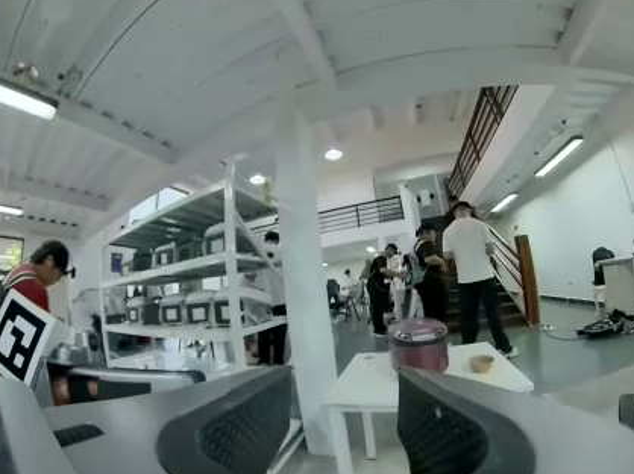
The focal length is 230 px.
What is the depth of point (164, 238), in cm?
178.3
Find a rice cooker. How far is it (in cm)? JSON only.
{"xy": [419, 347], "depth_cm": 81.4}
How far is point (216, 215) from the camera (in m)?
1.547
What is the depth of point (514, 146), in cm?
236.1
